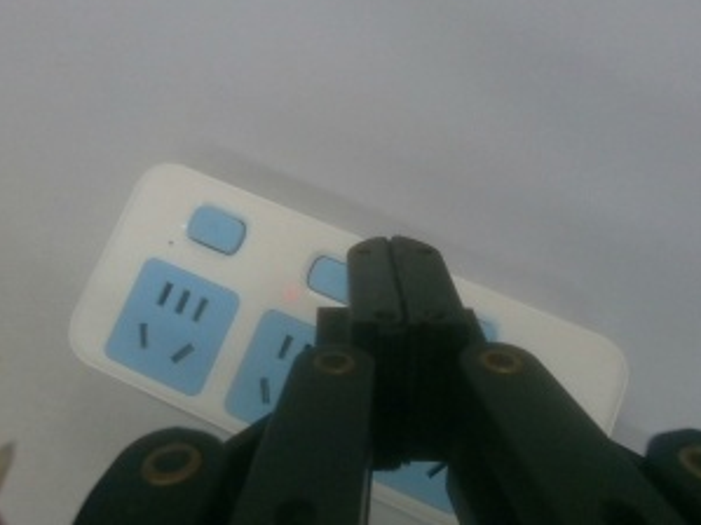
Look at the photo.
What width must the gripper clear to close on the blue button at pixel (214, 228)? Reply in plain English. roughly 1.8 centimetres
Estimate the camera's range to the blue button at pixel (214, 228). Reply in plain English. Close to 16.2 centimetres.
